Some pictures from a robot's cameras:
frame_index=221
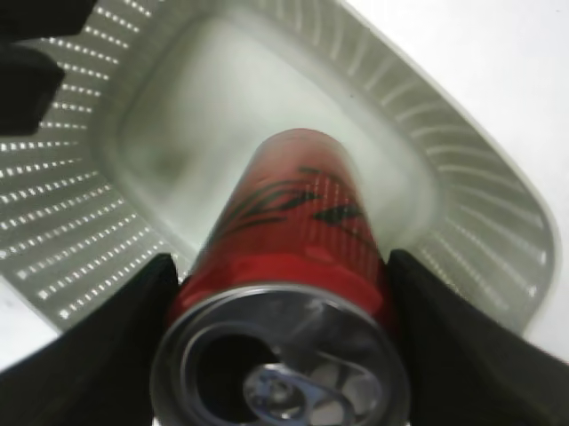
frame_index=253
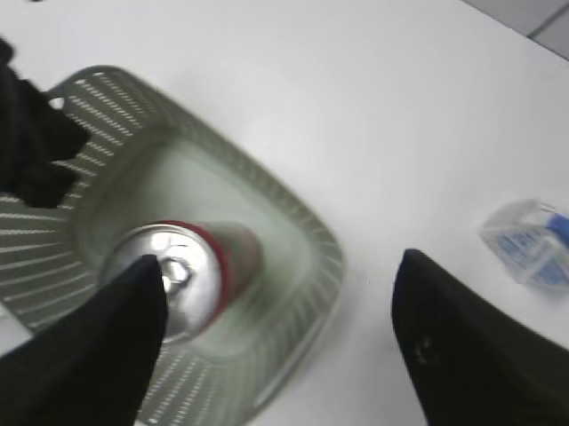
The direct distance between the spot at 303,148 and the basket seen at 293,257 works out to 9.7 centimetres.
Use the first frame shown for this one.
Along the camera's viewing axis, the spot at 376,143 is 27.6 centimetres out.
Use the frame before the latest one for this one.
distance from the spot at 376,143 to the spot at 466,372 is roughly 21.7 centimetres
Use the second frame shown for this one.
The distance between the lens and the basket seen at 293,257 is 38.2 centimetres.
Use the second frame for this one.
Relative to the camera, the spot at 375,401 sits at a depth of 36.7 centimetres.
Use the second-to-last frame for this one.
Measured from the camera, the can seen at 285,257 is 9.1 centimetres away.
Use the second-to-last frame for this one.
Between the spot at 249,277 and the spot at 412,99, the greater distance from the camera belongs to the spot at 412,99.
